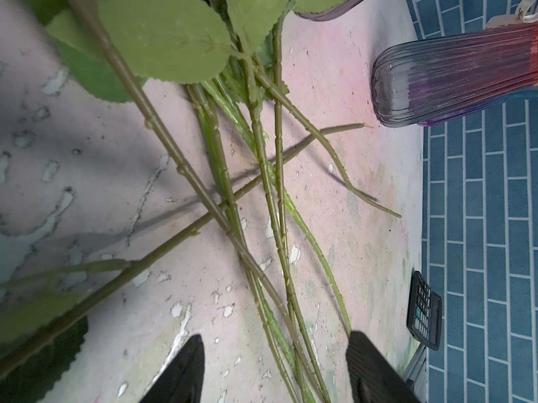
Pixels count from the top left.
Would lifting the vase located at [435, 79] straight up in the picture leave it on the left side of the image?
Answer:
no
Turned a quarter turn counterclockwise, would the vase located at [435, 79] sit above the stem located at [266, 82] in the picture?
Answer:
yes
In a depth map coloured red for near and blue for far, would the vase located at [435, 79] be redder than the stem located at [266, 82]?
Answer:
no
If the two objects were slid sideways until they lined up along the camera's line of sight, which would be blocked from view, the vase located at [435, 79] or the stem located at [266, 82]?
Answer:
the vase
